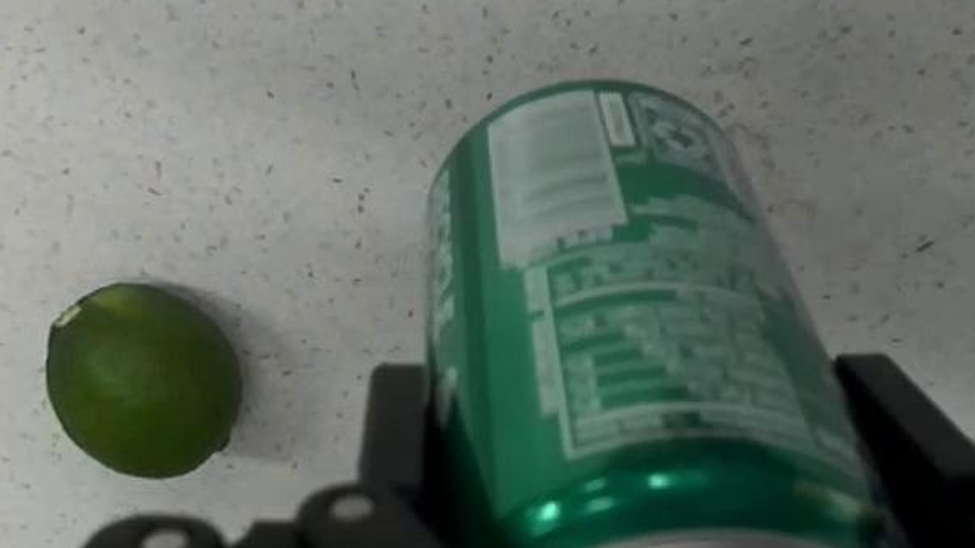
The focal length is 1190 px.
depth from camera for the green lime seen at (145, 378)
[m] 0.365 metres
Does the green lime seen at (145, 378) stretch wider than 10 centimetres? No
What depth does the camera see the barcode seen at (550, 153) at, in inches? 6.8 inches
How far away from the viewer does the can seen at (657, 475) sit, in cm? 12.3 centimetres
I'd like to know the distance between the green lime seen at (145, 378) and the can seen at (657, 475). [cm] 26.5 centimetres
